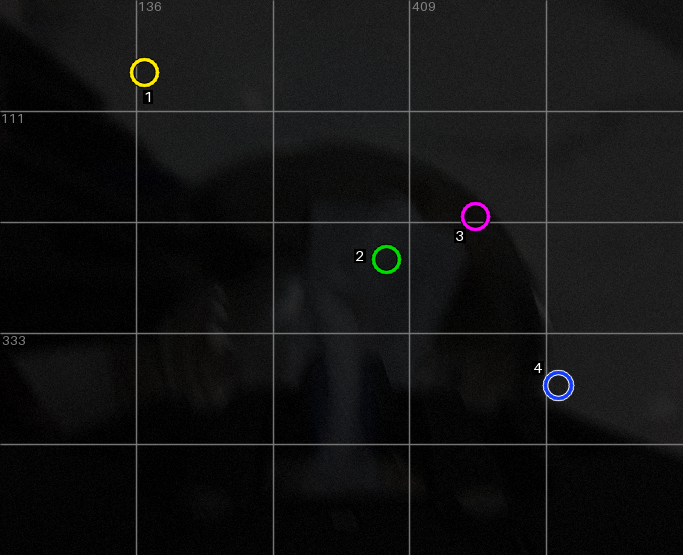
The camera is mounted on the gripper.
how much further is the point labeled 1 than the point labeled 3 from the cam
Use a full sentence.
Seen from the camera, the point labeled 1 lies further off than the point labeled 3 by about 13.3 centimeters.
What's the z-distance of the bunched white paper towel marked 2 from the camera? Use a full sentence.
The bunched white paper towel marked 2 appears at a camera distance of 14.5 centimeters.
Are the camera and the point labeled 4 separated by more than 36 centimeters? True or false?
False
